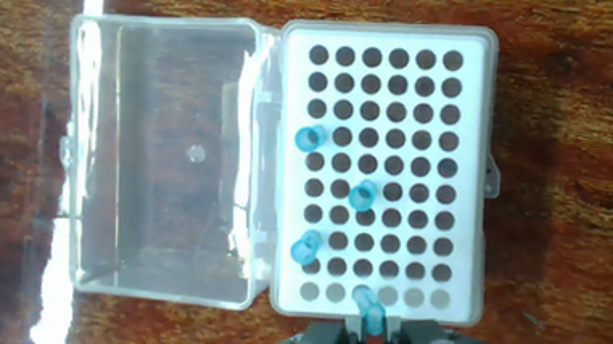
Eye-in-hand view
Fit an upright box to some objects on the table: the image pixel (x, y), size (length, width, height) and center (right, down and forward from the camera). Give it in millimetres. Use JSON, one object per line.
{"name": "white pipette tip box", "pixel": [216, 163], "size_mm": [197, 133, 60], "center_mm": [-21, 0, 320]}

